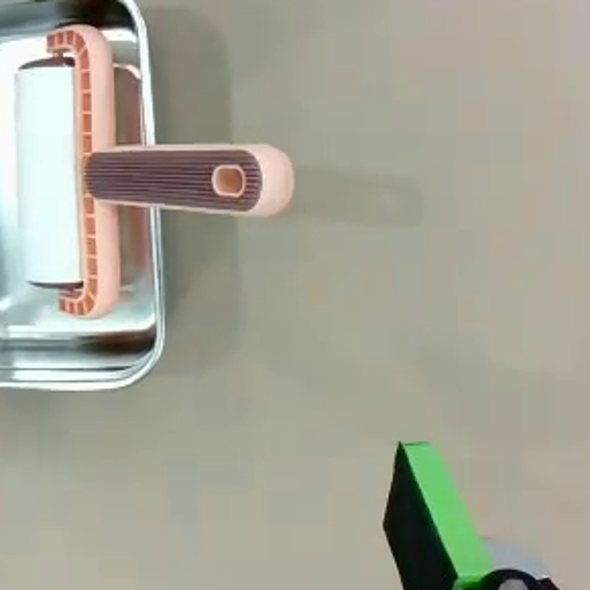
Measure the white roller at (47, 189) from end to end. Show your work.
Physical span ≈ 9.9 cm
Edges: (43, 68), (51, 283)
Span in the image = √((51 - 43)² + (283 - 68)²) = 215 px
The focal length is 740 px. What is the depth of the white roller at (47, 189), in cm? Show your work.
Distance = focal length · physical span / span in the image = 740 · 9.9 / 215 = 34.1 cm
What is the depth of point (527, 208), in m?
0.344
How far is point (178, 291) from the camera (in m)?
0.379
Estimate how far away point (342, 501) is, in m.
0.386
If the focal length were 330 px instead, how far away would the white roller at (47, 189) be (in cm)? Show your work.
Distance = focal length · physical span / span in the image = 330 · 9.9 / 215 = 15.2 cm
